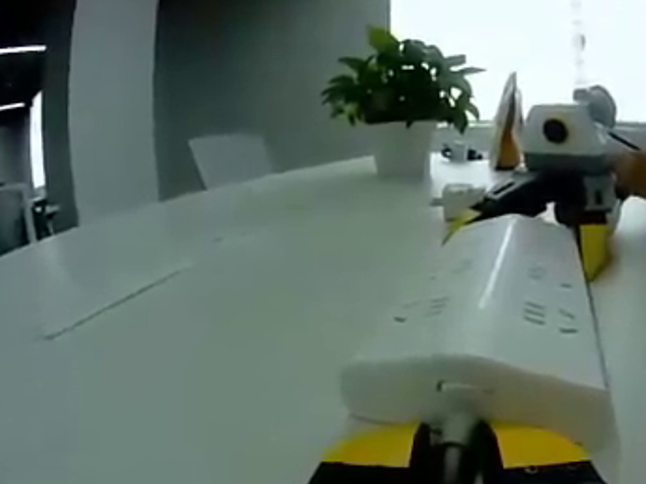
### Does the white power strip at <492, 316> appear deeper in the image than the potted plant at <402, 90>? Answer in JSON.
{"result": false}

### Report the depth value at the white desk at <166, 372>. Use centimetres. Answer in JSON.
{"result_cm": 18.7}

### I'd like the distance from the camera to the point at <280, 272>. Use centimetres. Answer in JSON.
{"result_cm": 31.6}

